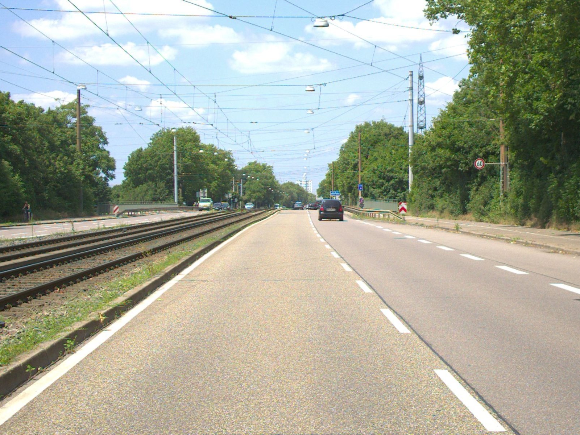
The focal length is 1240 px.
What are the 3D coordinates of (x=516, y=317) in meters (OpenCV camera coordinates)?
(2.94, 1.28, 16.09)

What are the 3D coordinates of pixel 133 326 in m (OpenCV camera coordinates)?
(-1.85, 1.28, 14.68)

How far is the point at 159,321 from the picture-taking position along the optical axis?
15283 millimetres

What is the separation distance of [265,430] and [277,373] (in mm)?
2519

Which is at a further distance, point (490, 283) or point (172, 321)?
point (490, 283)

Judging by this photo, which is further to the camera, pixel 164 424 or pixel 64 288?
pixel 64 288

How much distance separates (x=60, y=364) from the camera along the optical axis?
37.0 feet

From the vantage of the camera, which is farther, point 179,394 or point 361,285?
point 361,285

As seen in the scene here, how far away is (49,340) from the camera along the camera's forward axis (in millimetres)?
11756

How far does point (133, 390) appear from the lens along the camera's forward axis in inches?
386

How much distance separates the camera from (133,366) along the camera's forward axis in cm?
1115

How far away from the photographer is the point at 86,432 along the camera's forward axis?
26.7 ft

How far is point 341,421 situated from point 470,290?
12145mm

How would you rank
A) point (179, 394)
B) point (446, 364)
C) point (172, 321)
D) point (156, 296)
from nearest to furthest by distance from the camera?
point (179, 394) < point (446, 364) < point (172, 321) < point (156, 296)

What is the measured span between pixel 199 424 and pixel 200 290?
38.2ft

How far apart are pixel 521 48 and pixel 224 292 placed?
36.8 metres

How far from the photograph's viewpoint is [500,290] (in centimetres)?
2038

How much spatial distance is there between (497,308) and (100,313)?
5767 millimetres

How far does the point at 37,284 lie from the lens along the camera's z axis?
2218cm

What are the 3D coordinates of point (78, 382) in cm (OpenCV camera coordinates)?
(-174, 135, 1023)

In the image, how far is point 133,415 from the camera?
342 inches

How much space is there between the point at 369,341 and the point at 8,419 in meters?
5.41

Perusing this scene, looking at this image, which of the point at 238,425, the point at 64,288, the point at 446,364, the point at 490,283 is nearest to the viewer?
the point at 238,425
